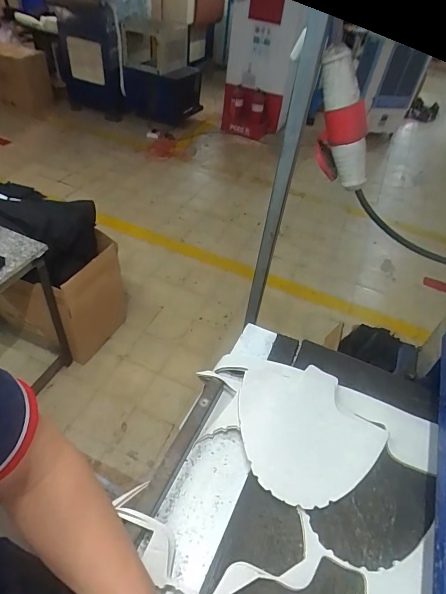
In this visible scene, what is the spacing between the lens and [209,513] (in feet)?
1.727

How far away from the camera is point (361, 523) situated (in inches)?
20.17

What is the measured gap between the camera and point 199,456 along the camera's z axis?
58.3cm

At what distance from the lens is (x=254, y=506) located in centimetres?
51.8

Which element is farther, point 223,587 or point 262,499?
point 262,499

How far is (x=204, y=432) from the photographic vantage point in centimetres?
60.7

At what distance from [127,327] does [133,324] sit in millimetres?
33

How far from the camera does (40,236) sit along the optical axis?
136.7 centimetres

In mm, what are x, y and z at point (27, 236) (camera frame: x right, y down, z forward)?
(-678, -209, 1300)

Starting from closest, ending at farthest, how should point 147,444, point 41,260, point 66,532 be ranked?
point 66,532 → point 41,260 → point 147,444

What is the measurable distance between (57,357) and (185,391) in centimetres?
62.4

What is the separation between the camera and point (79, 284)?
1.544 meters

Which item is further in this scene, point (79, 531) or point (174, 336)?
point (174, 336)

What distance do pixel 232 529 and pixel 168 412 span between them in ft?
3.964

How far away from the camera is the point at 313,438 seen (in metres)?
0.563

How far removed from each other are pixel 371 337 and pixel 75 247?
1253mm

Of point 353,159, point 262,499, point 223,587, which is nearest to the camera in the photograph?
point 223,587

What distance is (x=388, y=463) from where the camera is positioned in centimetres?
56.8

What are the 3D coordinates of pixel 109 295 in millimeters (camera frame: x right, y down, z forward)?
(-529, -6, 1749)

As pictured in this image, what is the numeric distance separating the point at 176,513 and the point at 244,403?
0.184m

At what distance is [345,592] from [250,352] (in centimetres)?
38.7

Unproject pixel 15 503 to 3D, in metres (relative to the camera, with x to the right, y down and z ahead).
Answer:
(-0.192, 0.191, 0.348)

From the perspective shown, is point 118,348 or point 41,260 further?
point 118,348
